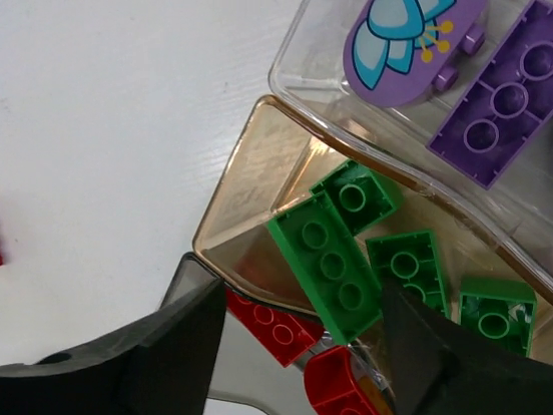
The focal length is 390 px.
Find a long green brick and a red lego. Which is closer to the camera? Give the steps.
Long green brick: at (325, 258), depth ~ 17.4 cm
Red lego: at (343, 393), depth ~ 19.6 cm
Compare the depths: 17.4 < 19.6
Closer: long green brick
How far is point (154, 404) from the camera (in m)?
0.09
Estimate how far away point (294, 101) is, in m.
0.14
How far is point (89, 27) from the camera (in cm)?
24.2
